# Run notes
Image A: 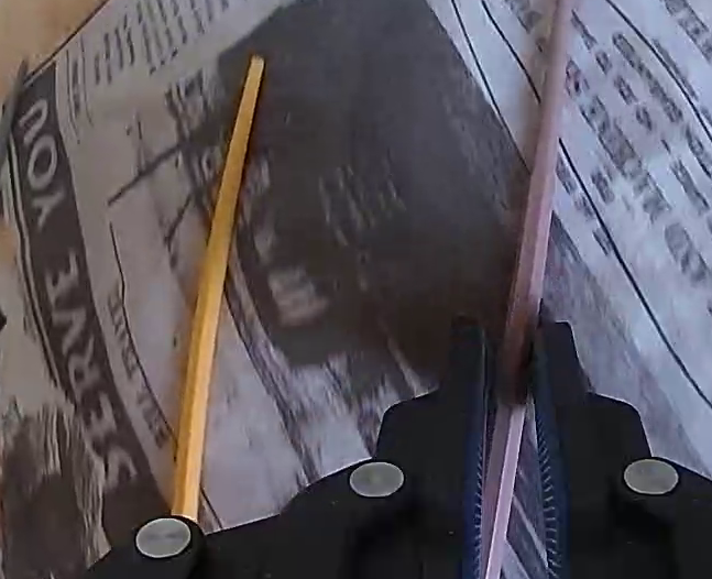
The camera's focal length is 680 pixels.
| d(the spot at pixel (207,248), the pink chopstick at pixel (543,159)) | 7.7cm |
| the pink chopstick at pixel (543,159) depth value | 12.9cm |
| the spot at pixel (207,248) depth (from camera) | 15.3cm |
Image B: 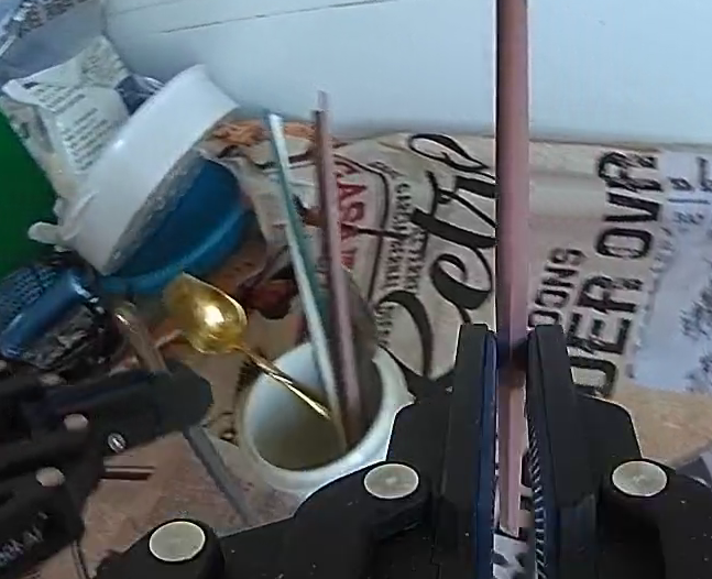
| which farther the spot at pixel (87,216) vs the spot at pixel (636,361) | the spot at pixel (87,216) |
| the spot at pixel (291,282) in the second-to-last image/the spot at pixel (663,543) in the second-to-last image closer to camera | the spot at pixel (663,543) in the second-to-last image |
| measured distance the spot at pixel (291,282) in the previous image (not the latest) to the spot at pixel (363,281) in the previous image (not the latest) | 1.7cm |
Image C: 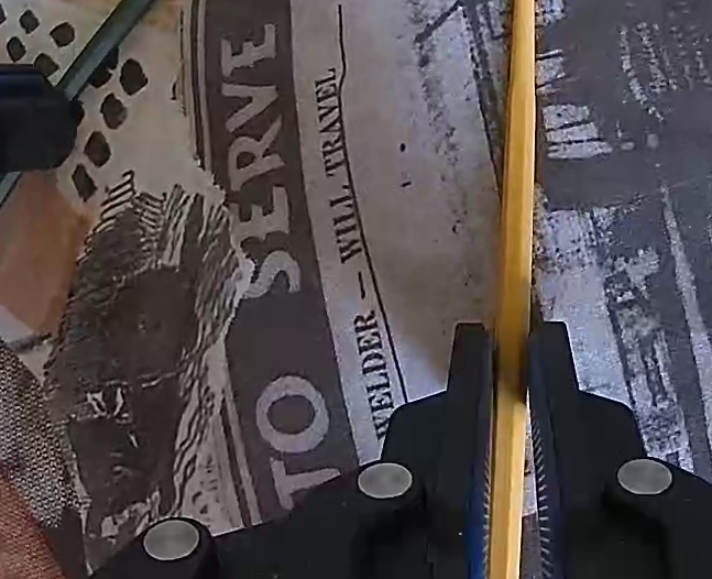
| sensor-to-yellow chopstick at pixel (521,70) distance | 12.5cm |
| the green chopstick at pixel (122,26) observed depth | 16.5cm |
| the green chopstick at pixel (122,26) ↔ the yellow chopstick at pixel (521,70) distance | 10.7cm |
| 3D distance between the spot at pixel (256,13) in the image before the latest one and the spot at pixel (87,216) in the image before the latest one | 20.9cm |
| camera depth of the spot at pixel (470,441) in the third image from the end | 8.9cm |
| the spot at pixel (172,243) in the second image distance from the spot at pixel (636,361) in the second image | 36.7cm |
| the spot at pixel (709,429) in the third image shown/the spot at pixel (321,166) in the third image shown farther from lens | the spot at pixel (321,166) in the third image shown |
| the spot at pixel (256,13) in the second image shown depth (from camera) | 51.6cm |
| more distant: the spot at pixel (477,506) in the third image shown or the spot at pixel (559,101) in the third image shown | the spot at pixel (559,101) in the third image shown |
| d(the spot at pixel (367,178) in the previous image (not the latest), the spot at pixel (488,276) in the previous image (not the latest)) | 16.0cm |
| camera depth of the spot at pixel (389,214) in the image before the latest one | 56.0cm |
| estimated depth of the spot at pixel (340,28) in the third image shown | 14.4cm |
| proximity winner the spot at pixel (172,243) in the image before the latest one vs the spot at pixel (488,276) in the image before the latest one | the spot at pixel (488,276) in the image before the latest one |
